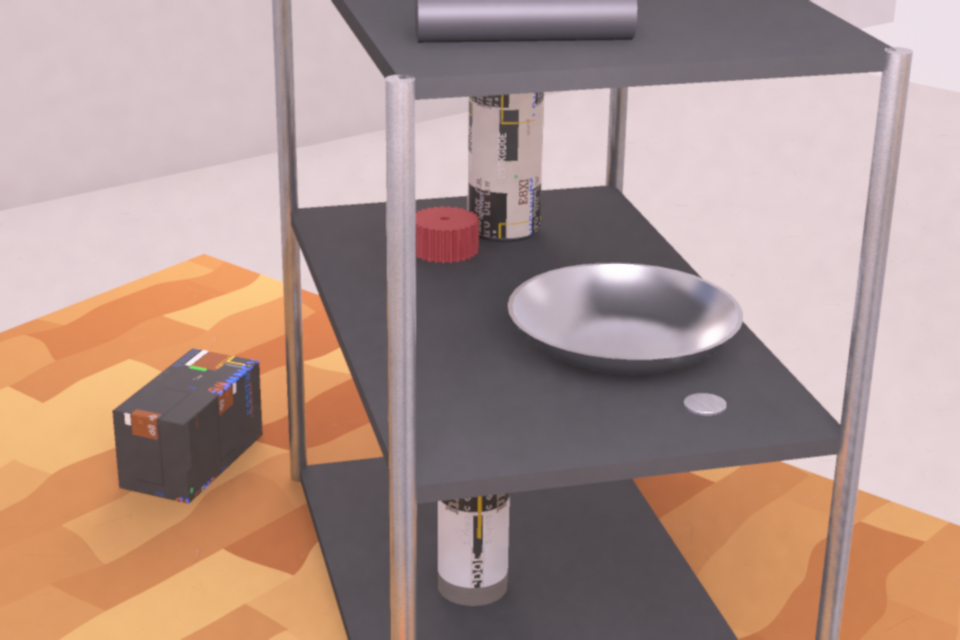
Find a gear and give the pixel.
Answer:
(446, 234)

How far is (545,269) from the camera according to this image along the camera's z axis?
1.138 meters

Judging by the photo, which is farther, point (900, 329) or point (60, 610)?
point (900, 329)

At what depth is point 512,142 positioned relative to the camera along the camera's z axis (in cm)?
114.7

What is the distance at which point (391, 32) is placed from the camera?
2.791 ft

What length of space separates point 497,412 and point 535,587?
27.1 cm

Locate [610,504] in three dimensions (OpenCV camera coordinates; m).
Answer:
(0.102, 0.144, 1.282)

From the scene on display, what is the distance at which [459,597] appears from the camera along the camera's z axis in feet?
3.785

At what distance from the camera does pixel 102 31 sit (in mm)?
4425

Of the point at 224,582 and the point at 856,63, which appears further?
the point at 224,582

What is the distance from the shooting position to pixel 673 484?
1.333 meters

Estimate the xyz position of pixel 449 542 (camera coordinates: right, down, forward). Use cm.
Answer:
(-2.1, 15.4, 114.0)

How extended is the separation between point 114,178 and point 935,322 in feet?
7.381

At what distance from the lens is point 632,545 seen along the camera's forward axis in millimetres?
1229

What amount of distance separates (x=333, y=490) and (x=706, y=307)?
1.279ft

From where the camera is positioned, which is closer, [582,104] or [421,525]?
[421,525]

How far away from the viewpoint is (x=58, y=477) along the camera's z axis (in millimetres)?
1329

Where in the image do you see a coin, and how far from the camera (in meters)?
[705,404], 0.953 meters

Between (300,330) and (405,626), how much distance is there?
1.393ft
